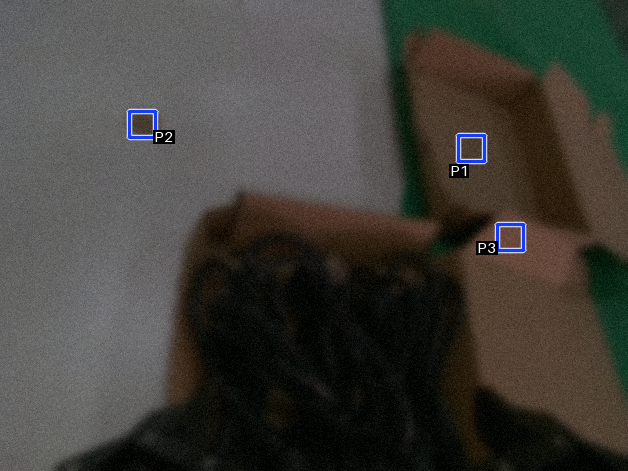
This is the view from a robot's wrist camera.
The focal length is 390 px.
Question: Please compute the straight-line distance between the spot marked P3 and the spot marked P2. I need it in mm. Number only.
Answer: 345

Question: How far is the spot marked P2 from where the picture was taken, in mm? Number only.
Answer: 323

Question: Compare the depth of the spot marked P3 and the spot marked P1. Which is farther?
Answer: spot marked P1

